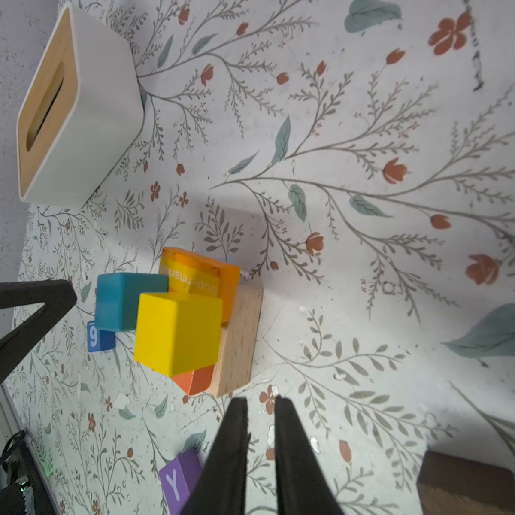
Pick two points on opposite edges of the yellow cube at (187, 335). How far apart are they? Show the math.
Actual size: about 3.9 cm
Edge pixels: (136, 330), (219, 339)
Apparent size = sqrt((219 - 136)^2 + (339 - 330)^2) = 83 px
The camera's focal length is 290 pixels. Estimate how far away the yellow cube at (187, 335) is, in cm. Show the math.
Depth = focal length * actual size / apparent size = 290 * 3.9 / 83 = 13.6 cm
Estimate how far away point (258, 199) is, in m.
0.193
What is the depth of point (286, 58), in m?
0.187
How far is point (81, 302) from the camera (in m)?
0.353
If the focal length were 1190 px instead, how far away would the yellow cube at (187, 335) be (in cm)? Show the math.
Depth = focal length * actual size / apparent size = 1190 * 3.9 / 83 = 55.9 cm
